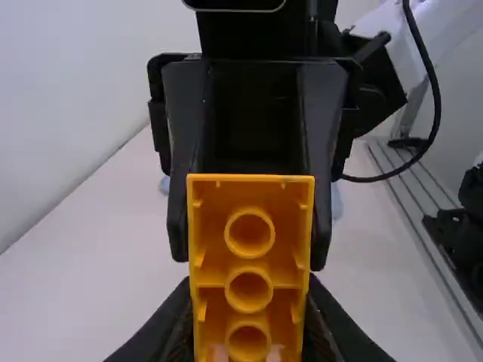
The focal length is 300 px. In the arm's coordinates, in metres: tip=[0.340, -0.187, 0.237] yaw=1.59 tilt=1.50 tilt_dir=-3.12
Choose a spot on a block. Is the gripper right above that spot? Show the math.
Block: pixel (249, 231)
Going straight down, the gripper lands at: (249, 290)
Gap right in the picture ≈ -0.001 m
Gap up in the picture ≈ -0.001 m
Picture right, in the arm's axes = (cos(yaw), sin(yaw)) = (cos(1.59), sin(1.59)) = (-0.019, 1.000)
Picture up, in the arm's axes = (-sin(yaw), cos(yaw)) = (-1.000, -0.019)
Move = gap right × picture right + gap up × picture up = -0.001 × (-0.019, 1.000) + (-0.001) × (-1.000, -0.019) = (0.001, -0.001) m
Target = tip + move = (0.340, -0.187) + (0.001, -0.001) = (0.341, -0.188) m
Distance to move = √(0.001² + (-0.001)²) = 0.001 m
Lined up (within 0.02 m)? 0.001 < 0.02, so yes
